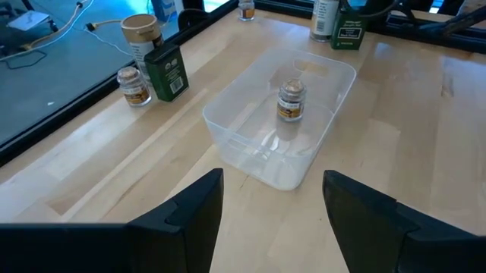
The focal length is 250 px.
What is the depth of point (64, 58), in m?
2.292
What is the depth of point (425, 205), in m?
0.293
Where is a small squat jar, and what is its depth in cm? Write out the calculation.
Pixel: (292, 91)
Opposite edges: (287, 121), (294, 79)
Size in the image = √((294 − 287)² + (121 − 79)²) = 43 px
Physical size ≈ 6.5 cm
Depth = focal length × physical size / size in the image = 250 × 6.5 / 43 = 37.8 cm
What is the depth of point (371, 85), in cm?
44.9
